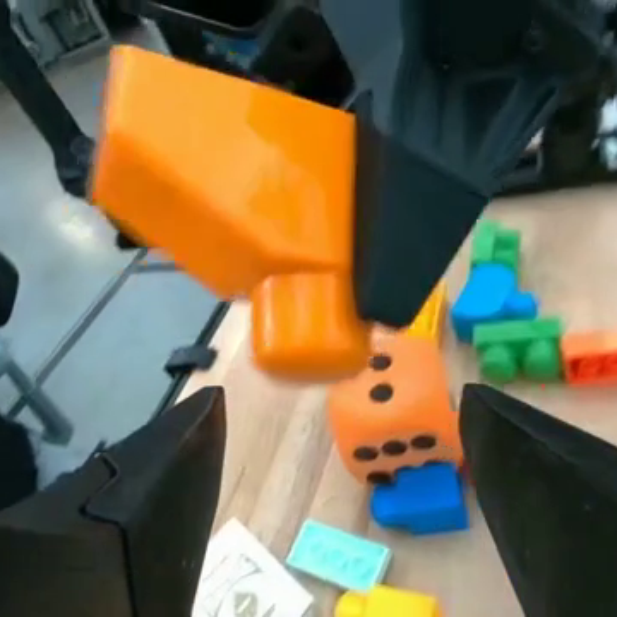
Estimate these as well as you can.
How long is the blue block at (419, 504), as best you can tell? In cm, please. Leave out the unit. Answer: 6.0
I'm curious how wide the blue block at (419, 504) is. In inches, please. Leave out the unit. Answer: 1.6
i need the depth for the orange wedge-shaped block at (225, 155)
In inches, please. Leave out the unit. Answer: 3.9
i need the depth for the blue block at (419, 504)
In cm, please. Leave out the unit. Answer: 35.0
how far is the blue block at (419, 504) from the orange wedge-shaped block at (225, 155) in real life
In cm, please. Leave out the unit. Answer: 30.6
